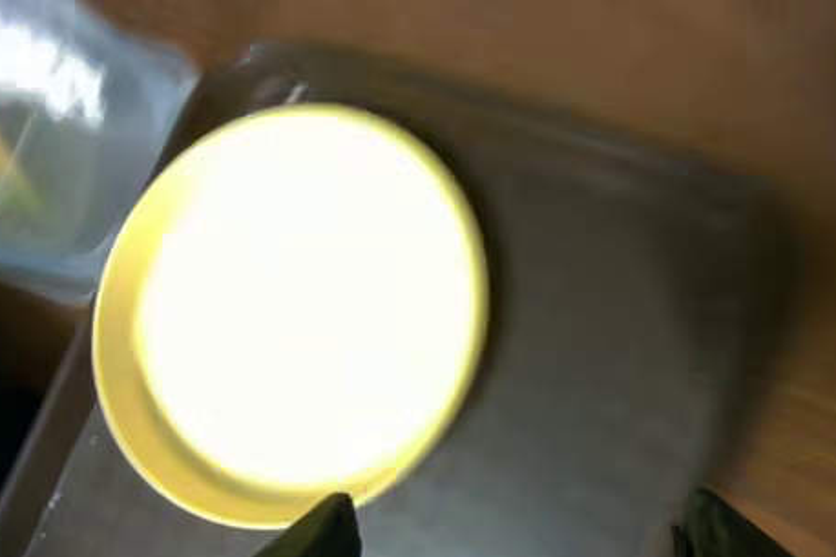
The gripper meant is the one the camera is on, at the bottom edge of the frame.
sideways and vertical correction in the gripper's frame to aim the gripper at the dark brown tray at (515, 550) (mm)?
Move the gripper 3mm right and 114mm down.
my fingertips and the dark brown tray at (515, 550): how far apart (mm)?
159mm, roughly.
